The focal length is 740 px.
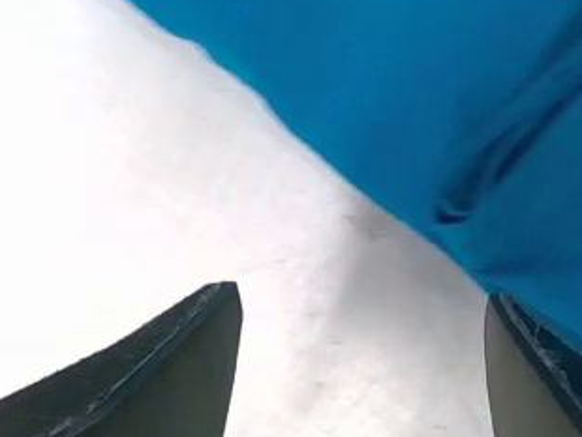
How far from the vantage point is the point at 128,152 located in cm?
24.9

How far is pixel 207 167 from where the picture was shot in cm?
24.2

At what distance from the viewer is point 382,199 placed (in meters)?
0.225

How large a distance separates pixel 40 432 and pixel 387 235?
0.159m

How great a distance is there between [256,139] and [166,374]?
0.458 ft

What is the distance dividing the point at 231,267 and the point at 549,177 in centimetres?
10.4

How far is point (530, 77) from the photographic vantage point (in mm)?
208

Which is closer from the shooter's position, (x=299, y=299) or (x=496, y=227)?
(x=496, y=227)

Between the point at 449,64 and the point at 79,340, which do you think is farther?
the point at 79,340

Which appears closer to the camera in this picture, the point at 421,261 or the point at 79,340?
the point at 421,261

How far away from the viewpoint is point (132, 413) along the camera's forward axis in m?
0.093

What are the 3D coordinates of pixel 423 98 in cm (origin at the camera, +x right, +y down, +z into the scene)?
(3.9, -3.5, 21.6)

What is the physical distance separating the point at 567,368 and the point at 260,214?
15.1 centimetres

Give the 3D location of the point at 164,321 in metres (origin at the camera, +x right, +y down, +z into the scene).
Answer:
(-0.020, 0.017, 0.124)

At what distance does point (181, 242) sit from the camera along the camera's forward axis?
24.6cm

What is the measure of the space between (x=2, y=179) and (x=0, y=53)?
0.137ft

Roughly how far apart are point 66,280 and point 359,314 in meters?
0.100

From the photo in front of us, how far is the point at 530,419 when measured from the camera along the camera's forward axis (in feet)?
0.322

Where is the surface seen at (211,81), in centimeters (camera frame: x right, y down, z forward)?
(-2.5, -4.3, 23.9)

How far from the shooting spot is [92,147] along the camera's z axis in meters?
0.252

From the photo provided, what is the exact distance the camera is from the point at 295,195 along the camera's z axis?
0.235 meters
